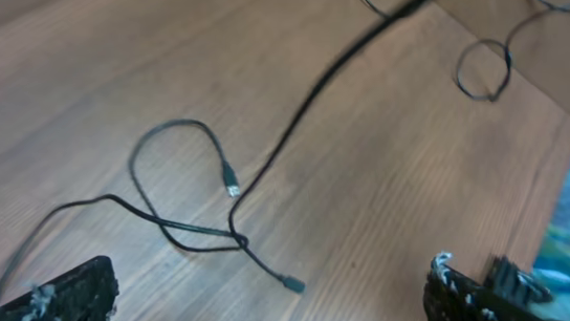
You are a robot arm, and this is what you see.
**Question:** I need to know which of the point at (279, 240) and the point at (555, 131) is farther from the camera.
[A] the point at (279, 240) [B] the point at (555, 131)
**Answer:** B

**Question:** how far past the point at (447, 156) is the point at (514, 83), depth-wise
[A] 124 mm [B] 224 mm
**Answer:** A

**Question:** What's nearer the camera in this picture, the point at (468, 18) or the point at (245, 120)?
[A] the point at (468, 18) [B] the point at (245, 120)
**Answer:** B

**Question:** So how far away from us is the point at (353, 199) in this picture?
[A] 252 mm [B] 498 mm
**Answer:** B

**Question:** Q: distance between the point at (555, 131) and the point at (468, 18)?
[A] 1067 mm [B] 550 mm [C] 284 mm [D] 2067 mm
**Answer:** C

